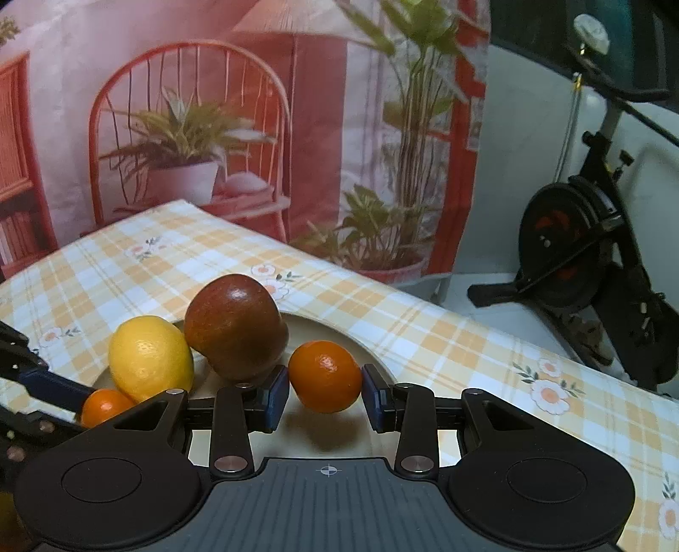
Do you know how wide the orange located at (326,380) is? No need to be exact.
1 inch
Straight-line distance, the brownish-red fruit located at (234,325) to the orange located at (326,380)? No need to be exact.
3 inches
Identify whichever of the brownish-red fruit located at (234,325) and the exercise bike lies farther from the camera.
the exercise bike
Need the closer of the orange located at (326,380) and the lemon located at (149,353) to the camera.
the orange
